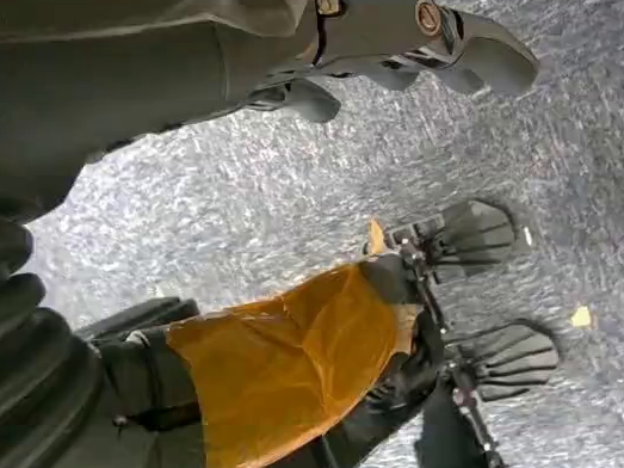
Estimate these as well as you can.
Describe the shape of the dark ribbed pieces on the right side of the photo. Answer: They are fan-shaped, spreading out from a narrow end to a wider rounded edge.
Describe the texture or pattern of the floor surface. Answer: It is a grey, carpet-like surface with a fine mottled pattern of lighter and darker flecks.
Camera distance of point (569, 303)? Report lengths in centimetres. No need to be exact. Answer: 69 centimeters
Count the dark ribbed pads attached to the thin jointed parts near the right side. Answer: Two pads
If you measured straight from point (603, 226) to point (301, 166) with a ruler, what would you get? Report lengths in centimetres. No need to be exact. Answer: 50 centimeters
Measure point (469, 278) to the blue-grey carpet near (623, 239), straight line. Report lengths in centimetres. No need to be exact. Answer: 23 centimeters
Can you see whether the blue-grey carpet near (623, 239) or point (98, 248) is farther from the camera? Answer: point (98, 248)
